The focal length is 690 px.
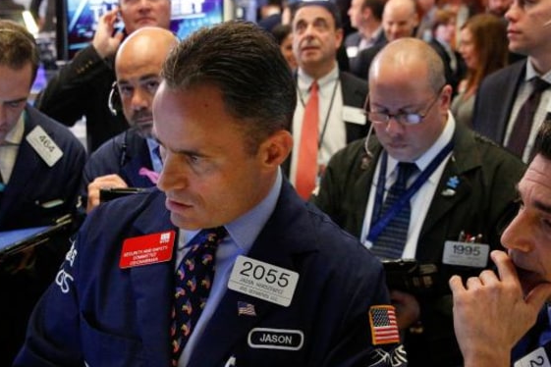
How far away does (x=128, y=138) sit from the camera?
2298mm

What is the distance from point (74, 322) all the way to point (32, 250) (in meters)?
0.87

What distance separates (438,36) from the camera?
7.64 metres

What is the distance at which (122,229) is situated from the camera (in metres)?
1.45

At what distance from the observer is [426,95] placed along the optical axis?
2225 mm

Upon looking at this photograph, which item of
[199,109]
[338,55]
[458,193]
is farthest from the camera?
[338,55]

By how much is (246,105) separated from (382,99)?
3.52 feet

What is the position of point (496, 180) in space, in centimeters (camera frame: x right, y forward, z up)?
(71, 220, 1)

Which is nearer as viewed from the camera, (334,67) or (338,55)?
(334,67)

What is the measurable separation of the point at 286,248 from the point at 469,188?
1037mm

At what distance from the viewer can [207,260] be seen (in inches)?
54.1

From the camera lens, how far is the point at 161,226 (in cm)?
145

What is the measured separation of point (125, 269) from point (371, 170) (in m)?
1.17

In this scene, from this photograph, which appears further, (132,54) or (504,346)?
(132,54)

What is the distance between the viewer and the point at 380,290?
1.33 metres

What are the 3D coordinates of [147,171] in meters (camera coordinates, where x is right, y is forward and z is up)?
(-0.41, 2.21, 0.04)

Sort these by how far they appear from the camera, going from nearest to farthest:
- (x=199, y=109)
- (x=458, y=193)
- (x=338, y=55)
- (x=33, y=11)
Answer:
1. (x=199, y=109)
2. (x=458, y=193)
3. (x=338, y=55)
4. (x=33, y=11)

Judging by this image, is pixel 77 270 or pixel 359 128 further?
pixel 359 128

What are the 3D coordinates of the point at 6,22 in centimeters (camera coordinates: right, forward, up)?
(-92, 241, 55)

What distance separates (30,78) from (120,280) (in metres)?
1.18

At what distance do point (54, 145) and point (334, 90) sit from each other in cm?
146

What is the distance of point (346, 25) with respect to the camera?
29.5 ft

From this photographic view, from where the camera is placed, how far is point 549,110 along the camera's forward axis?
2.83 meters
